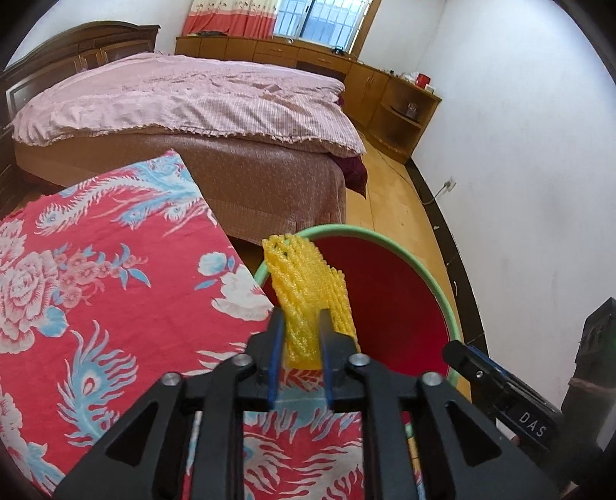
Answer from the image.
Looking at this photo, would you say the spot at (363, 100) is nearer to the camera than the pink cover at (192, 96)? no
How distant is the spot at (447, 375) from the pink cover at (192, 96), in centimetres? 89.3cm
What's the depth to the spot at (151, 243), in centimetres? 17.6cm
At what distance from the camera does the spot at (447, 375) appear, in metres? 0.191m
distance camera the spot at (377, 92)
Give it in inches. 79.0in
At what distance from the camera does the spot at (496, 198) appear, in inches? 35.3in
